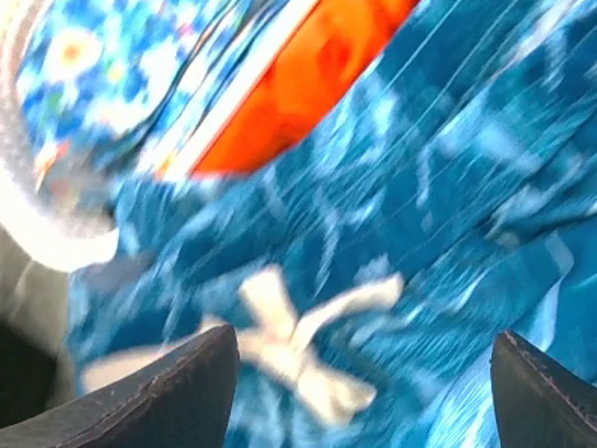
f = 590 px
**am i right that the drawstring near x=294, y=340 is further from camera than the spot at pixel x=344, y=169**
no

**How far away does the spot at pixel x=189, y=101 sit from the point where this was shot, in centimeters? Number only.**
37.4

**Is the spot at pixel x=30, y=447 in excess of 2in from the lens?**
yes

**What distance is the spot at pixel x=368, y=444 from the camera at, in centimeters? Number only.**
22.2

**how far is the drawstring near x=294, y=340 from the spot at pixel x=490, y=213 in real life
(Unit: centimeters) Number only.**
9.7

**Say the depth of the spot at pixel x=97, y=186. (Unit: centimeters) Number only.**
40.2

